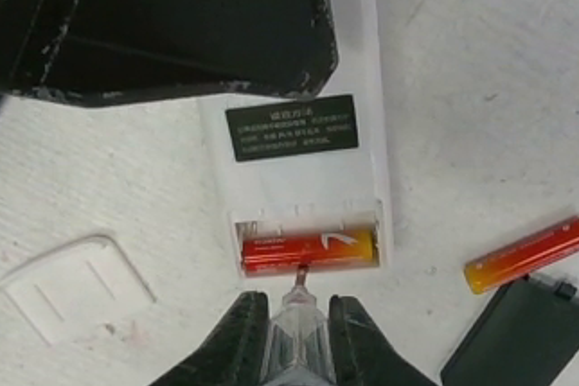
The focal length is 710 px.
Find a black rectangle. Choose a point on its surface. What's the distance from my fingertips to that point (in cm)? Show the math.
Where the fingertips would meet: at (297, 309), depth: about 14.9 cm
Black rectangle: at (320, 124), depth: about 20.4 cm
Forward = object depth - fingertip depth = 20.4 - 14.9 = 5.5 cm
Right of the fingertips: about 0.6 cm
Down from the fingertips: about -4.6 cm
Total distance = sqrt(forward^2 + right^2 + down^2) = sqrt(5.5^2 + 0.6^2 + (-4.6)^2) = 7.2 cm
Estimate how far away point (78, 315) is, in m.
0.260
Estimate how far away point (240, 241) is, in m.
0.231
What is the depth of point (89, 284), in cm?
25.3
